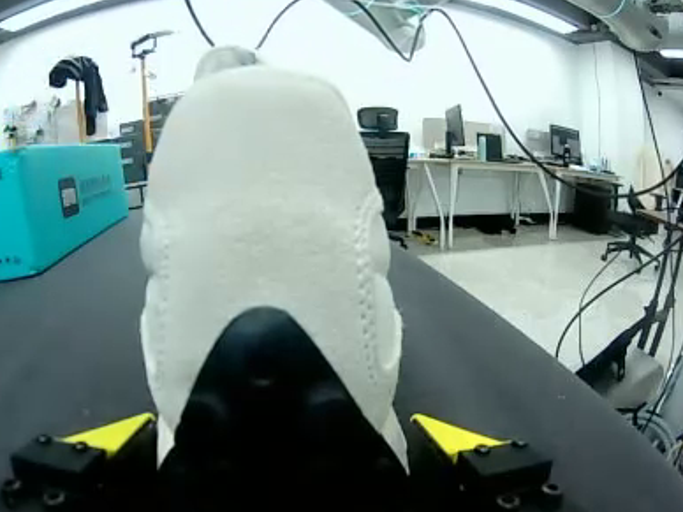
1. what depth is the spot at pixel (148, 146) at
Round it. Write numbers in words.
Two hundred twenty-two centimetres.
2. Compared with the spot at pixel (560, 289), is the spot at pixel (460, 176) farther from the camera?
Yes.
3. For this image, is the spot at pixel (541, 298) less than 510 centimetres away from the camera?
Yes.
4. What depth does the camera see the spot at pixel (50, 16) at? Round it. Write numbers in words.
Two hundred seven centimetres.
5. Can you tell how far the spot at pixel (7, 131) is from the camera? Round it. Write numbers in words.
Two hundred thirty-six centimetres.
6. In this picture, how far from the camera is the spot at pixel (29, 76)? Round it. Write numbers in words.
Two hundred twenty-six centimetres.
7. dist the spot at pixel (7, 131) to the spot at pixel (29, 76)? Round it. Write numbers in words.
Fifty-nine centimetres.
